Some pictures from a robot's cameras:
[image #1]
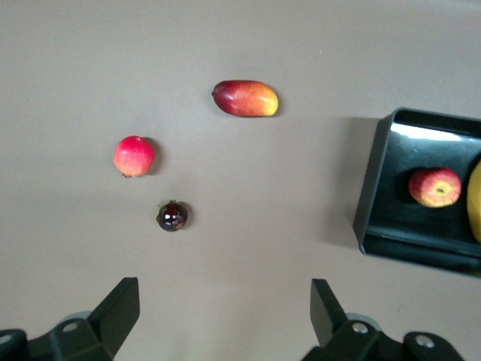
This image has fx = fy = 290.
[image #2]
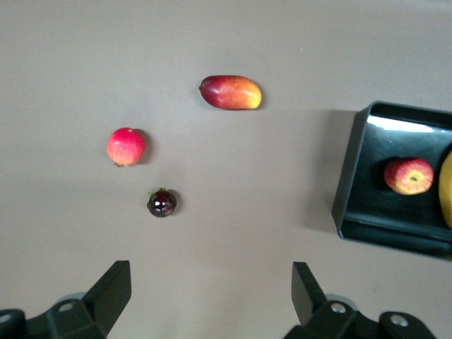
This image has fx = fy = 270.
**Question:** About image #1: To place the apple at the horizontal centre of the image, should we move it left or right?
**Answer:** Left

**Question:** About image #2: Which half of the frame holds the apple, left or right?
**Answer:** Right

